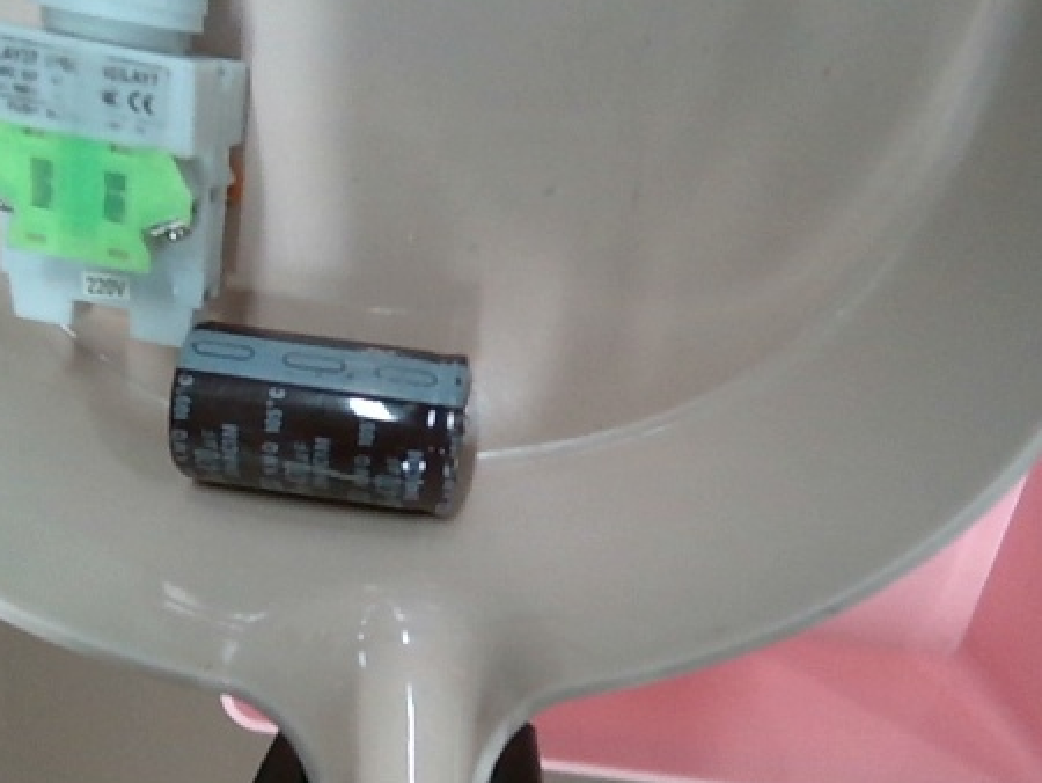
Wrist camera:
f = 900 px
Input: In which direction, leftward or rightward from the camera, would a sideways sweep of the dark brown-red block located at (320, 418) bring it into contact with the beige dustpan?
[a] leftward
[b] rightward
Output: [b]
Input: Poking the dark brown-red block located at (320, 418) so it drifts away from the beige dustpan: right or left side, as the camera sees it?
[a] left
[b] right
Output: [b]
